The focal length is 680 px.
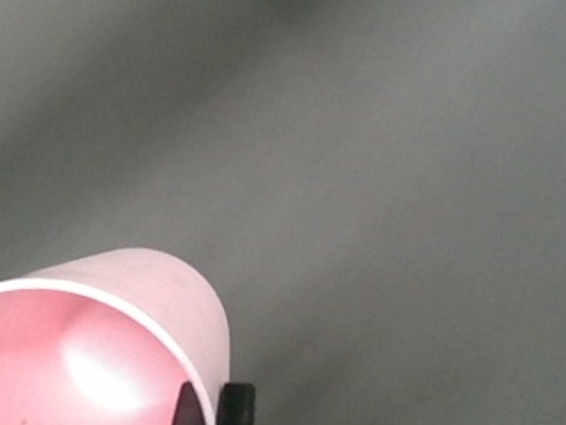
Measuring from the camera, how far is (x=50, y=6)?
0.524 metres

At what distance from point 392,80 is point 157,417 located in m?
0.360

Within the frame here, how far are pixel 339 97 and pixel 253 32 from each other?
3.25 inches

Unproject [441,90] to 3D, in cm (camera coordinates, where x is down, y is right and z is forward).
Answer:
(-9.1, 11.8, 51.3)

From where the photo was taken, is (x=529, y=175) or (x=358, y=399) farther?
(x=358, y=399)

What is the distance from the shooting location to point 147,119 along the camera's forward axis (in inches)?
21.02

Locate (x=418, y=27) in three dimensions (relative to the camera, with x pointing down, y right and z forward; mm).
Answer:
(-137, 100, 506)

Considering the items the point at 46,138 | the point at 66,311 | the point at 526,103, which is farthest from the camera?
the point at 46,138

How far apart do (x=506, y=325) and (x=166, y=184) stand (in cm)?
28.8

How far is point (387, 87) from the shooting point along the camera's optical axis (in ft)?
1.692

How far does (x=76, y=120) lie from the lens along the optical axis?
53.8 centimetres

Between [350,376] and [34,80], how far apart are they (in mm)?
349

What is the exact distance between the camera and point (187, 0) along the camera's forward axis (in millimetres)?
516

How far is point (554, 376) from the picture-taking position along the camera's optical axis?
545 mm

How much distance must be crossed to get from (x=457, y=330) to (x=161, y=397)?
37.0 centimetres

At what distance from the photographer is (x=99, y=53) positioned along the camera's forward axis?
52.8 centimetres

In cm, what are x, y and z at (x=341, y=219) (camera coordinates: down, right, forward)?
(0.5, 4.5, 53.6)

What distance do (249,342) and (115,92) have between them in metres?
0.229

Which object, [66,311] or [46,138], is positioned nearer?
[66,311]

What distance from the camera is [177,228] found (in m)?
0.547

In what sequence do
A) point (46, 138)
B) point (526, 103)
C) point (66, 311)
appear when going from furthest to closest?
point (46, 138), point (526, 103), point (66, 311)

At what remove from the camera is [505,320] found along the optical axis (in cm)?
54.0

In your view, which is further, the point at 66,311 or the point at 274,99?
the point at 274,99
